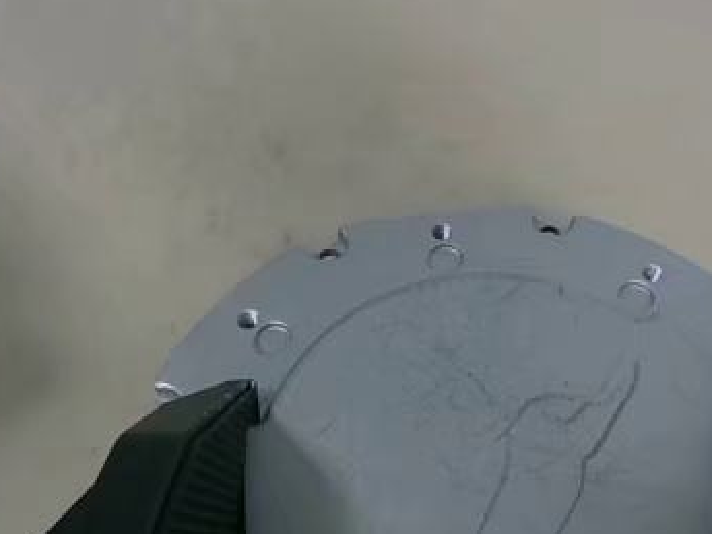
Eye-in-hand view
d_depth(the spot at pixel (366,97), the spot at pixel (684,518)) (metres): 0.104
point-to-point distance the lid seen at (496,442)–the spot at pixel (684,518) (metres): 0.021
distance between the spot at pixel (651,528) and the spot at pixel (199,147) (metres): 0.131
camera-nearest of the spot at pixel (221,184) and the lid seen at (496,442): lid seen at (496,442)
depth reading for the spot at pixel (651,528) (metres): 0.083
